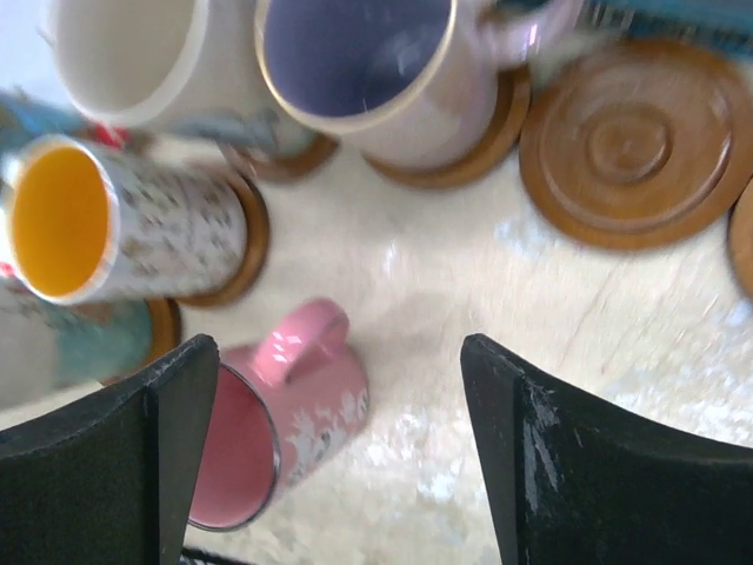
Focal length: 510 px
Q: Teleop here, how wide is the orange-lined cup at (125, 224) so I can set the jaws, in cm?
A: 8.0 cm
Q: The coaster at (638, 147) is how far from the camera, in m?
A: 0.261 m
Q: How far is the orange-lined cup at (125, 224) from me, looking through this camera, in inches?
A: 10.1 in
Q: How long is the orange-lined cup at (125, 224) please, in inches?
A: 5.3 in
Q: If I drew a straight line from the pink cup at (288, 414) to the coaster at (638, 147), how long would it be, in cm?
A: 22.3 cm
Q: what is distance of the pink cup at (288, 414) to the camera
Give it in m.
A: 0.244 m
